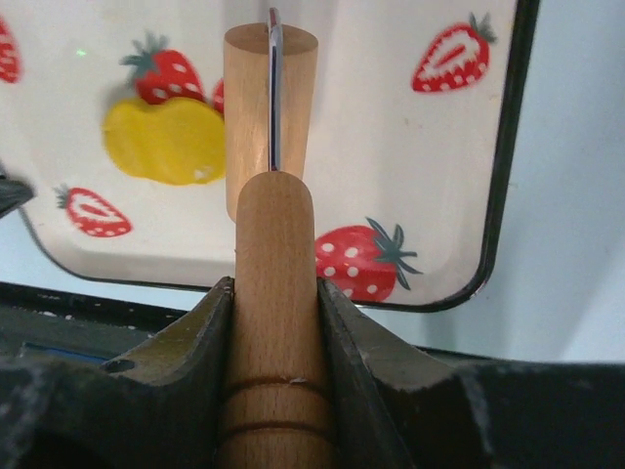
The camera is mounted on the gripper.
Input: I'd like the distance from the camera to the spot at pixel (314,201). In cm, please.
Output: About 27.9 cm
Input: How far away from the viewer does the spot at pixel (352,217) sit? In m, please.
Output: About 0.280 m
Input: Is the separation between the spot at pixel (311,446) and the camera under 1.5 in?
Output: No
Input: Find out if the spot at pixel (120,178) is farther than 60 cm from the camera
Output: No
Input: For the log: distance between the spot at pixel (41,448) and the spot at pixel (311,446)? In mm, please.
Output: About 68 mm
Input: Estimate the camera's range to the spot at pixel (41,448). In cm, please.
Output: About 3.3 cm
